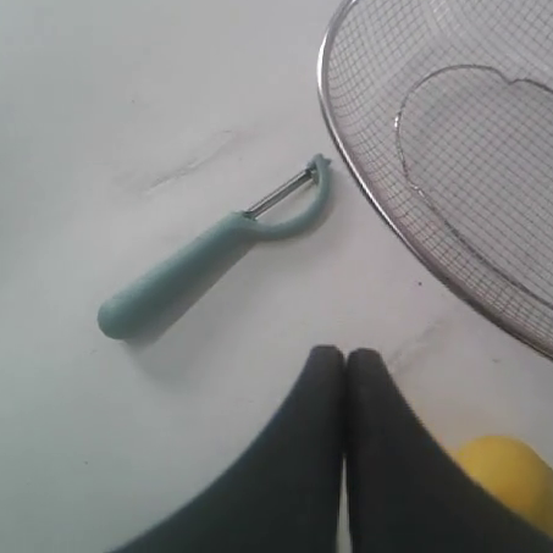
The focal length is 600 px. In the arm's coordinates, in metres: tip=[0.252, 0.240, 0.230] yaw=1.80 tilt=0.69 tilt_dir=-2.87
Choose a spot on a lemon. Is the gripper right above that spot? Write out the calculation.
Lemon: at (512, 484)
Spot straight below the gripper: (348, 427)
Error right in the picture ≈ 0.074 m
Error up in the picture ≈ -0.023 m
Picture right, in the arm's axes = (cos(yaw), sin(yaw)) = (cos(1.80), sin(1.80)) = (-0.227, 0.974)
Picture up, in the arm's axes = (-sin(yaw), cos(yaw)) = (-0.974, -0.227)
Move = error right × picture right + error up × picture up = 0.074 × (-0.227, 0.974) + (-0.023) × (-0.974, -0.227) = (0.006, 0.077) m
New position = tip + move = (0.252, 0.240) + (0.006, 0.077) = (0.258, 0.317) m
Distance to move = √(0.006² + 0.077²) = 0.077 m
Lined up (within 0.02 m)? 0.077 ≥ 0.02, so no
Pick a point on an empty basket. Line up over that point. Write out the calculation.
Empty basket: at (359, 151)
Spot straight below the gripper: (348, 427)
Error right in the picture ≈ 0.005 m
Error up in the picture ≈ 0.148 m
Picture right, in the arm's axes = (cos(yaw), sin(yaw)) = (cos(1.80), sin(1.80)) = (-0.227, 0.974)
Picture up, in the arm's axes = (-sin(yaw), cos(yaw)) = (-0.974, -0.227)
Move = error right × picture right + error up × picture up = 0.005 × (-0.227, 0.974) + 0.148 × (-0.974, -0.227) = (-0.145, -0.029) m
New position = tip + move = (0.252, 0.240) + (-0.145, -0.029) = (0.107, 0.211) m
Distance to move = √((-0.145)² + (-0.029)²) = 0.148 m
Lined up to begin with (within 0.02 m)? 0.148 ≥ 0.02, so no
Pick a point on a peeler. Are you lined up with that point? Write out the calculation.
Peeler: at (200, 270)
Spot straight below the gripper: (348, 427)
Error right in the picture ≈ -0.087 m
Error up in the picture ≈ 0.086 m
Picture right, in the arm's axes = (cos(yaw), sin(yaw)) = (cos(1.80), sin(1.80)) = (-0.227, 0.974)
Picture up, in the arm's axes = (-sin(yaw), cos(yaw)) = (-0.974, -0.227)
Move = error right × picture right + error up × picture up = -0.087 × (-0.227, 0.974) + 0.086 × (-0.974, -0.227) = (-0.064, -0.104) m
New position = tip + move = (0.252, 0.240) + (-0.064, -0.104) = (0.188, 0.136) m
Distance to move = √((-0.064)² + (-0.104)²) = 0.122 m
Lined up (within 0.02 m)? 0.122 ≥ 0.02, so no
